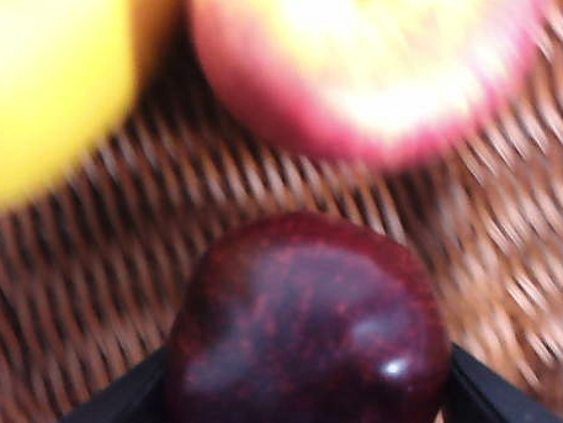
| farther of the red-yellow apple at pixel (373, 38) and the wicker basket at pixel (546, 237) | the wicker basket |
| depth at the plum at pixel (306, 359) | 9.3 centimeters |
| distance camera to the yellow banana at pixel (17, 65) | 9.7 centimeters |
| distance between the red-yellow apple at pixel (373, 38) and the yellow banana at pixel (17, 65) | 6.0 centimeters |
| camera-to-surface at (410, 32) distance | 9.6 centimeters |
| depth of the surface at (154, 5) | 12.2 centimeters |
